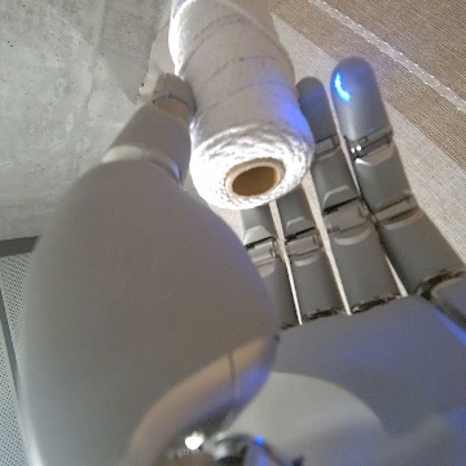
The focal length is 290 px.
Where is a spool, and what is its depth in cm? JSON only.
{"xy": [241, 109], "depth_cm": 10.3}
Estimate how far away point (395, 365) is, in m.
0.058
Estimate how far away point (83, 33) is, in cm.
82.2
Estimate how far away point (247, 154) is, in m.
0.107
